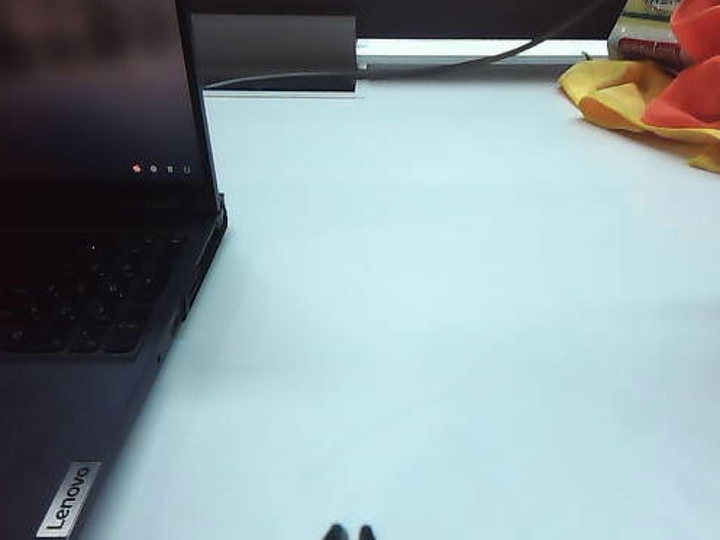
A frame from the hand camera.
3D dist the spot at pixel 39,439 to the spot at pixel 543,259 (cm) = 28
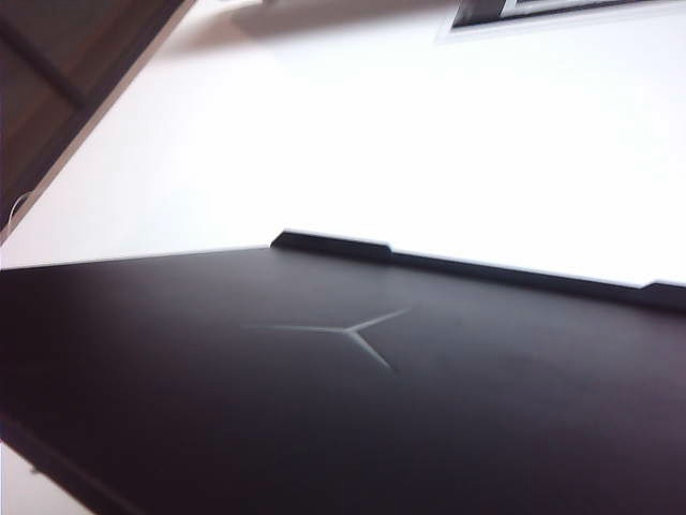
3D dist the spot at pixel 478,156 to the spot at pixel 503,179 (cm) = 3
